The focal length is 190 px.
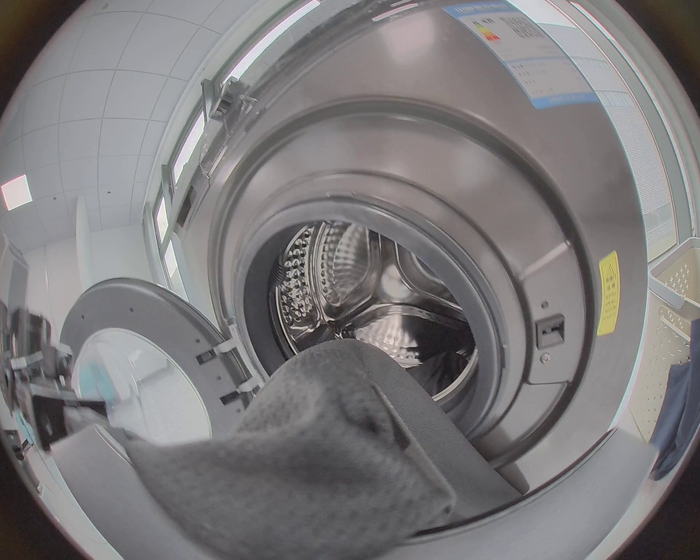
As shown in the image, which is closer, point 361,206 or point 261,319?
point 361,206

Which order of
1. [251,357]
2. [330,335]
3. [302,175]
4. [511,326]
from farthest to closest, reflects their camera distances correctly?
1. [330,335]
2. [251,357]
3. [302,175]
4. [511,326]

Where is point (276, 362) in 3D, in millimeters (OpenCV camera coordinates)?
(-120, 137, 283)

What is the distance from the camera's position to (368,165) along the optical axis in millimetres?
121

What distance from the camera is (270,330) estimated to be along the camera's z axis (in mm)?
294

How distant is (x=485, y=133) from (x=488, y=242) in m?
0.066

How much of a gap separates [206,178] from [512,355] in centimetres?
37.3

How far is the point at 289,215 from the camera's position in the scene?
6.11 inches

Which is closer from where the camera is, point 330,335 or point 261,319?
point 261,319

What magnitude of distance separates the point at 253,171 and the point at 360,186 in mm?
123

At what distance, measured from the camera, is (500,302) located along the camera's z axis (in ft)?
0.333

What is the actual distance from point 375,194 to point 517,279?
11.0cm

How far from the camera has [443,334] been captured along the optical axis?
1.354ft

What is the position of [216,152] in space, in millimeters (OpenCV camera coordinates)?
(-164, -155, 174)

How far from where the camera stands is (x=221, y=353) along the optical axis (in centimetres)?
25.2

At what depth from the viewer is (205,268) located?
0.265 m

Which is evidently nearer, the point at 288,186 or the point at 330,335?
the point at 288,186

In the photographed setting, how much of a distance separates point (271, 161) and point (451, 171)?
0.510ft

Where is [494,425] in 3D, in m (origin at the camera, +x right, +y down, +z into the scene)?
(0.132, 0.134, 0.119)

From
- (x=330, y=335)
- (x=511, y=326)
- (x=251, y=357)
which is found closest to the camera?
(x=511, y=326)

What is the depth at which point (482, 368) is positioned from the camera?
0.113 meters

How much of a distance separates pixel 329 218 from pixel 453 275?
0.315 ft

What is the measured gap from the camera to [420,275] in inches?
15.41
